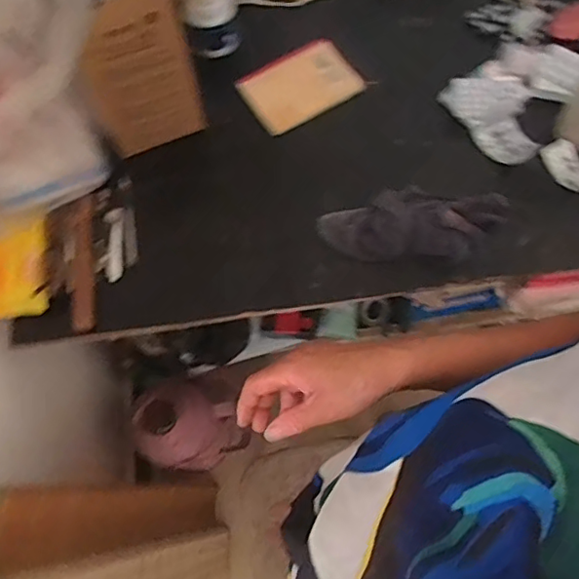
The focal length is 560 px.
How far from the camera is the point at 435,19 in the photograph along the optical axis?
85.1cm

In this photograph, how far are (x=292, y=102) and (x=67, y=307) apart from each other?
1.429ft

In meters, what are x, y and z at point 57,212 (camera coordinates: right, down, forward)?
(-0.296, -0.097, 0.708)

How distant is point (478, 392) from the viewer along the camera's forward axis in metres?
0.312

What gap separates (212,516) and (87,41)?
1062mm

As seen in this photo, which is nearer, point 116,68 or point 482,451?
point 482,451

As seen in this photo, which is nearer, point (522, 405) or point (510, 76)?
point (522, 405)

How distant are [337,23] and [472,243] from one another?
1.370 feet

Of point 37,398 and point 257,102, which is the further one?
point 37,398

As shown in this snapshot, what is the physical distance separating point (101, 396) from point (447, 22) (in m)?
0.991

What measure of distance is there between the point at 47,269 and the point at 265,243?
0.918 ft

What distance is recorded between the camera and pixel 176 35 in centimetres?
63.6

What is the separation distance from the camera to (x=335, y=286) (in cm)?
72.9

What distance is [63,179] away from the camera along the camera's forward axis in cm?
70.4

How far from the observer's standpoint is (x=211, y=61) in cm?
82.3

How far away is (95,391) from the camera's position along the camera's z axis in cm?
121.6

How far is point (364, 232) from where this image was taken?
28.05 inches

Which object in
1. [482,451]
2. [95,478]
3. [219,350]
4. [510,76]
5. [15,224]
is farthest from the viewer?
[95,478]

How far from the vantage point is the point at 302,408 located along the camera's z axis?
43.3 cm

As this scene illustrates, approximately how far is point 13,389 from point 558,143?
1042mm

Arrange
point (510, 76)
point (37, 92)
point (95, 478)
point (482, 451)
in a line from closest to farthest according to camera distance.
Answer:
point (482, 451), point (37, 92), point (510, 76), point (95, 478)

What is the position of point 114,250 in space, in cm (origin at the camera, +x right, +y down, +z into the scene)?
(-22.7, -5.0, 72.3)

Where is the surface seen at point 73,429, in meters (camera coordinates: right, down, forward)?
(-0.457, 0.296, 1.177)
